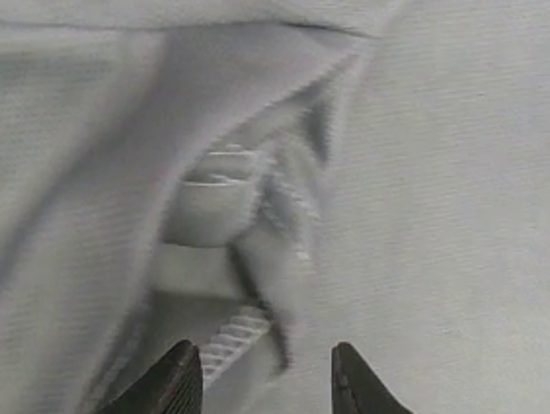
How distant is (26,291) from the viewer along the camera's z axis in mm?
155

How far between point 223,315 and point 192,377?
32 mm

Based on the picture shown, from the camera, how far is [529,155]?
17.7 centimetres

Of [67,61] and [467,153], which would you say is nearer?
[67,61]

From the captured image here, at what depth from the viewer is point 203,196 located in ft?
0.509

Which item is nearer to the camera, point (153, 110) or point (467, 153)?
point (153, 110)

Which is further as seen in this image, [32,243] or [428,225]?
[428,225]

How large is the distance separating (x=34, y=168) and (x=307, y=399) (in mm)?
80

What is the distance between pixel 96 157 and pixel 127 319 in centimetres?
3.5

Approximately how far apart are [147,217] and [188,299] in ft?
0.068

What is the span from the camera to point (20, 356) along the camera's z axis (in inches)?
6.19

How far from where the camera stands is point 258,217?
0.163m

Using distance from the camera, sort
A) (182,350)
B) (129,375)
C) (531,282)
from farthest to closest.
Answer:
(531,282)
(129,375)
(182,350)

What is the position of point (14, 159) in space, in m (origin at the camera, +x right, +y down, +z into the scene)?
(-0.050, -0.009, 0.148)

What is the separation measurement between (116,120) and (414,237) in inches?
2.79

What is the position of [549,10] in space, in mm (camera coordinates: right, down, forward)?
(61, -43, 171)

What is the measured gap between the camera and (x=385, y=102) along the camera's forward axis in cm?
16.6

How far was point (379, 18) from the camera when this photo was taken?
0.162 meters

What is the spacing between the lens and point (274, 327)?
0.558 ft

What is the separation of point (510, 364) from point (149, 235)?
96 millimetres

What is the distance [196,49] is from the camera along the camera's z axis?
0.153 meters

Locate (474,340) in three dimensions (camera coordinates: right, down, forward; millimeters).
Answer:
(49, 33, 184)

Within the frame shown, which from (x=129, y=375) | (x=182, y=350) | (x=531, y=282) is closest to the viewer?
(x=182, y=350)
